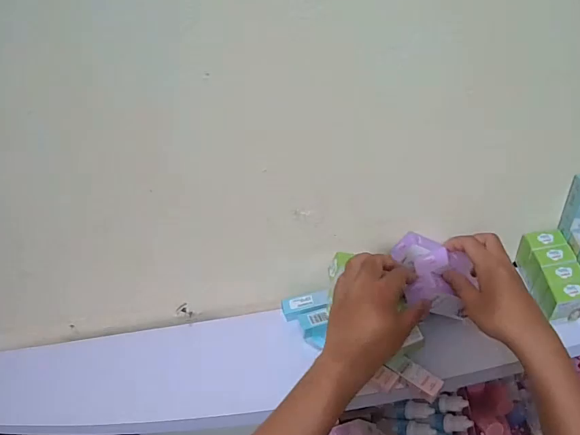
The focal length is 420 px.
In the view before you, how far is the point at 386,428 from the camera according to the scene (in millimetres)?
604

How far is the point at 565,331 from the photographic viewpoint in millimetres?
456

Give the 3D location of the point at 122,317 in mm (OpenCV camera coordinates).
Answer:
(-268, 145, 608)

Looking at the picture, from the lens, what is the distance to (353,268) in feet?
1.506

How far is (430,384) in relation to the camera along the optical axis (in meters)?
0.440

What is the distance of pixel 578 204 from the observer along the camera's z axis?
1.472ft

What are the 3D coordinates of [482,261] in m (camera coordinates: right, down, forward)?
(0.201, 0.044, 0.405)

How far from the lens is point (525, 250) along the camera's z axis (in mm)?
513

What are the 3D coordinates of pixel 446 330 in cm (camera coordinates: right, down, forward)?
(19.7, 14.4, 49.5)

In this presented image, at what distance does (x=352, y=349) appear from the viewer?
374 mm

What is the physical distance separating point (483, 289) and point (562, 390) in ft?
0.442

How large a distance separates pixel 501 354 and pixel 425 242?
179 mm

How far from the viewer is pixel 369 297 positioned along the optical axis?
0.408m

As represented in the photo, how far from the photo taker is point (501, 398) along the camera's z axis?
1.933ft
